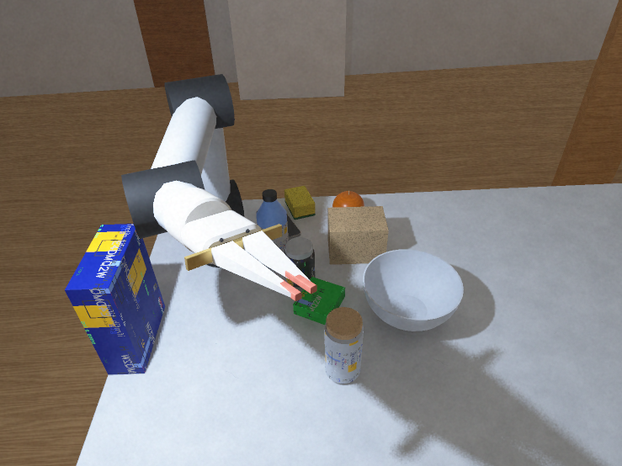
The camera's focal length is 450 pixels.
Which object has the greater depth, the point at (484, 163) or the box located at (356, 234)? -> The point at (484, 163).
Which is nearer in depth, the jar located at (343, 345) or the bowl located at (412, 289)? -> The jar.
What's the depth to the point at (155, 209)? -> About 586 mm.
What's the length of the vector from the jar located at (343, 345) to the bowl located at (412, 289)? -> About 284 mm.
